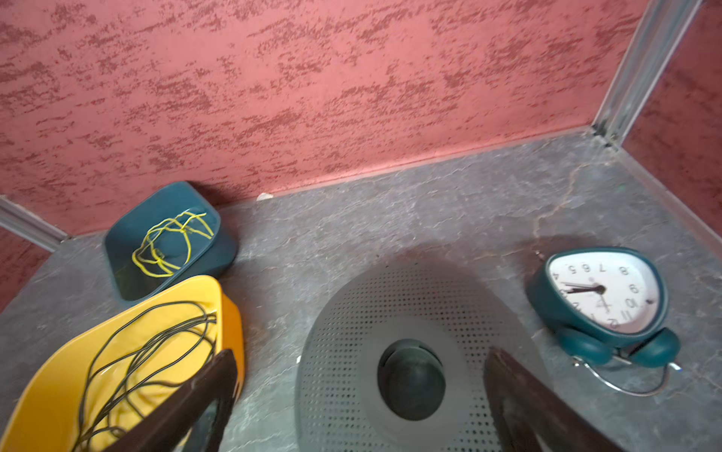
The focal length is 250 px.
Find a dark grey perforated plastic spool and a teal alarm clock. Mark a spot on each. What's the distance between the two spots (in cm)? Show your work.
Dark grey perforated plastic spool: pixel (417, 300), depth ≈ 24.2 cm
Teal alarm clock: pixel (598, 295), depth ≈ 21.8 cm
Difference across the image ≈ 15.0 cm
Depth difference = 24.2 - 21.8 = 2.4 cm
Total distance = sqrt(difference across the image^2 + depth difference^2) = sqrt(15.0^2 + 2.4^2) = 15.2 cm
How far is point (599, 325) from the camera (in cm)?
20.5
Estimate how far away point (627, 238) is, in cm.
28.8
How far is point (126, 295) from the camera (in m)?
0.36
